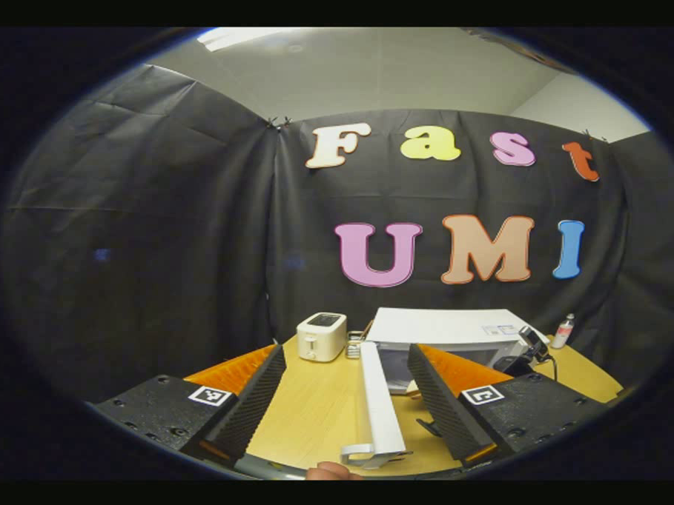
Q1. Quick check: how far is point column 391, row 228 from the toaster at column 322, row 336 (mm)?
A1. My estimate is 470 mm.

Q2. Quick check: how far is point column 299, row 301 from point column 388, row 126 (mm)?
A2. My estimate is 867 mm.

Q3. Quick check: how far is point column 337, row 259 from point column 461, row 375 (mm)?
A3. My estimate is 797 mm.

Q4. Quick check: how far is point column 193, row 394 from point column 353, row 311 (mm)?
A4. My estimate is 856 mm.

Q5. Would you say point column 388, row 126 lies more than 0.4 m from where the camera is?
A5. yes

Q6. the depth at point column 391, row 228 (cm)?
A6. That's 80.7 cm.

